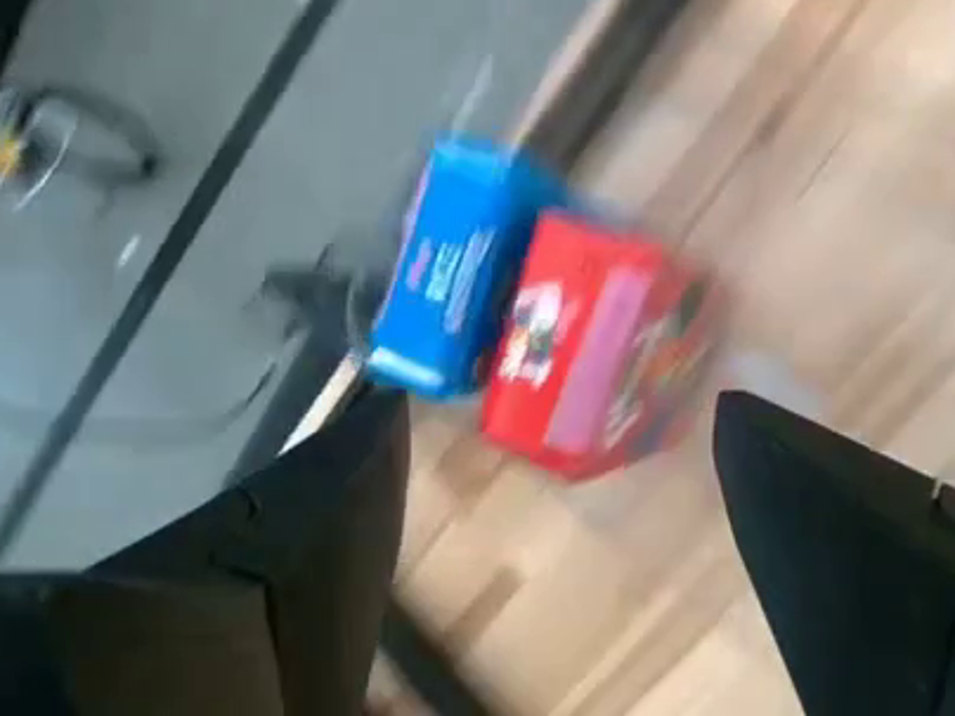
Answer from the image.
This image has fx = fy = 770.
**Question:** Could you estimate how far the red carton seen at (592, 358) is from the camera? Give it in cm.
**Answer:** 22.0

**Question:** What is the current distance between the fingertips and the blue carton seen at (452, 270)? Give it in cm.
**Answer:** 13.1

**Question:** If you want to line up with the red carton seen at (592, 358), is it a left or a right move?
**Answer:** right

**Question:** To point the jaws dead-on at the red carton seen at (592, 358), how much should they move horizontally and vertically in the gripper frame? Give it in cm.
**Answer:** right 1.7 and down 3.6

